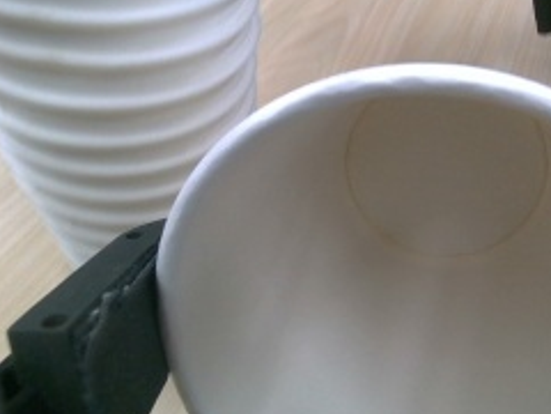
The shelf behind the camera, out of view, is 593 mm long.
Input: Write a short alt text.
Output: A dark gripper beside the rim of an empty white cup, with a ridged white cup behind it.
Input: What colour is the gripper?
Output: The gripper is black or very dark grey.
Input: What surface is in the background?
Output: It is a light surface with a wood-grain look.
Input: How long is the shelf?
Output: 593 mm
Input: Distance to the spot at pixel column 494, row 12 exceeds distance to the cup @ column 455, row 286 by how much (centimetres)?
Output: Roughly 27.1 cm.
